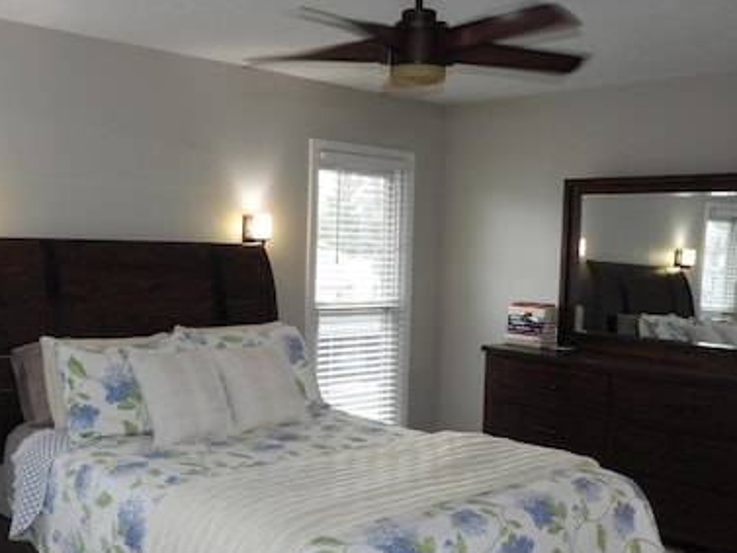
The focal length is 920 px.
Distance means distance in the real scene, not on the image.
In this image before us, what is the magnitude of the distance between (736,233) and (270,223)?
2.50 metres

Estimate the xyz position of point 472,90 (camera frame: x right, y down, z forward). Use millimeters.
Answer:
(639, -1159, 5828)

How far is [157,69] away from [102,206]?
31.2 inches

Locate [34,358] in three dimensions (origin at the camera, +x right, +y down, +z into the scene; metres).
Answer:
(-1.47, 0.36, 3.93)

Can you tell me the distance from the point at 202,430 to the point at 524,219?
10.0ft

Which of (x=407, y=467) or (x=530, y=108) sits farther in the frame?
(x=530, y=108)

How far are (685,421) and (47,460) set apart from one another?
123 inches

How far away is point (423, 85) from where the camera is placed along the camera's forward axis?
333cm

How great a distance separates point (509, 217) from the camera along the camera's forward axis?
6.14m

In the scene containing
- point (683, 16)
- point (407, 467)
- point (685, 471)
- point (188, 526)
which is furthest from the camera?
point (685, 471)

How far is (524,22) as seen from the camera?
2.86 m

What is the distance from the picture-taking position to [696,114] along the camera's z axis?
5.32 m

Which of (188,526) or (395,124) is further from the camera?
(395,124)

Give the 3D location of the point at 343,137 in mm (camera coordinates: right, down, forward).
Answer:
(-161, -862, 5725)

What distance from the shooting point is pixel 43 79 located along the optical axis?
4283 millimetres

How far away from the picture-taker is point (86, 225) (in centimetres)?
448

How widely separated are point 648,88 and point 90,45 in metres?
3.16

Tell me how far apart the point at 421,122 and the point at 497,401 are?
194cm

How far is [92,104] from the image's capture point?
4.48 m

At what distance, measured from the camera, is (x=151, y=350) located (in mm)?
3904

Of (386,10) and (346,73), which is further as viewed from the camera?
(346,73)

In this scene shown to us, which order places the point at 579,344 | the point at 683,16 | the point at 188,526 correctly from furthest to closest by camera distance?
the point at 579,344
the point at 683,16
the point at 188,526

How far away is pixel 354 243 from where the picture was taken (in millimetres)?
5875
